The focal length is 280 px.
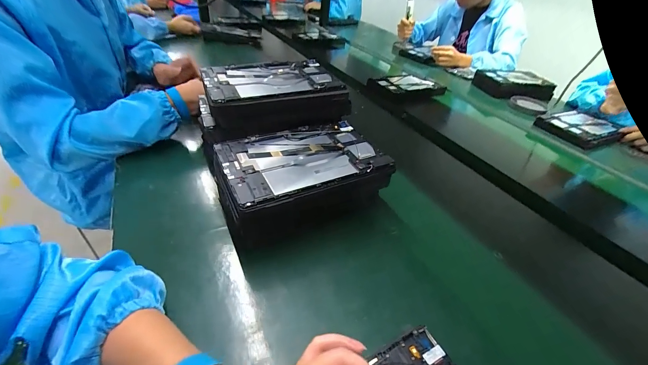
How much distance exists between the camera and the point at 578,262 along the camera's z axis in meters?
0.65

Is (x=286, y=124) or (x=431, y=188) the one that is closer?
(x=286, y=124)

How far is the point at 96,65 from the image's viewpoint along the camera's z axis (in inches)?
25.07

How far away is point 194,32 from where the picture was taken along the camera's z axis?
5.075 ft

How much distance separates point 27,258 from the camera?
0.822ft

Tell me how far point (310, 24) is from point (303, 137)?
6.011 feet

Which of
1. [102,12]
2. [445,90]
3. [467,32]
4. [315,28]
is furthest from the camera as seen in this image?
[315,28]

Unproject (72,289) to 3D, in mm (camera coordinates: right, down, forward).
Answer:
(-228, 97, 255)

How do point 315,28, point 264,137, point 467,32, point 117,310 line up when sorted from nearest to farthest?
point 117,310 → point 264,137 → point 467,32 → point 315,28

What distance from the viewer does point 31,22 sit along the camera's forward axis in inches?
19.13

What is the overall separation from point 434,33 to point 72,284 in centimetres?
215.6

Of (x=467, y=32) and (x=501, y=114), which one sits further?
(x=467, y=32)

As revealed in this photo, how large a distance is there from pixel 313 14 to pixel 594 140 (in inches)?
74.97

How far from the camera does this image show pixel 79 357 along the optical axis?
8.97 inches

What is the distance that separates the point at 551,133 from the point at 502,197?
0.35 meters

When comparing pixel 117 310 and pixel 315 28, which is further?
pixel 315 28

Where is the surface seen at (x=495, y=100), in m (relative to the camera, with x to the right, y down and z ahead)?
(0.663, -0.318, 1.094)

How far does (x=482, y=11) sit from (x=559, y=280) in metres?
1.46

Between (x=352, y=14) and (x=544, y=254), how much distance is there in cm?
247.5

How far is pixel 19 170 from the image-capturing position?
2.370 feet

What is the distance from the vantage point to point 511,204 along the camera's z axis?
28.32 inches

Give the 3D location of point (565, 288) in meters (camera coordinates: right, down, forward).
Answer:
(0.562, 0.246, 0.657)

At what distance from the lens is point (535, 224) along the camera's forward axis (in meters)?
0.70
